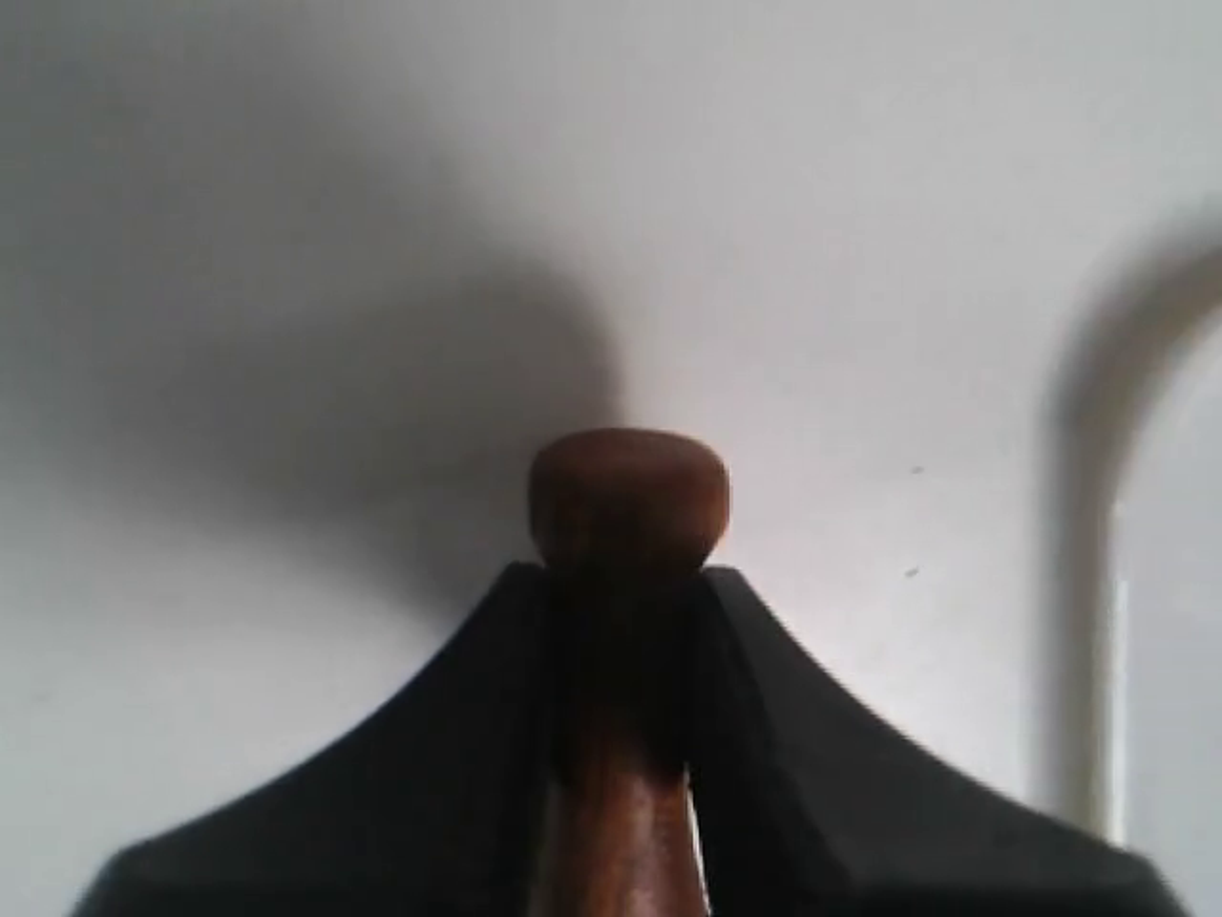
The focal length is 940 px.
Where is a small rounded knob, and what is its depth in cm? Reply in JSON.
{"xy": [629, 491], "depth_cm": 10.6}
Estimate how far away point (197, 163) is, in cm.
11.0
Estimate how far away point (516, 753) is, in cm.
7.5
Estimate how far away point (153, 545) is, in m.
0.119
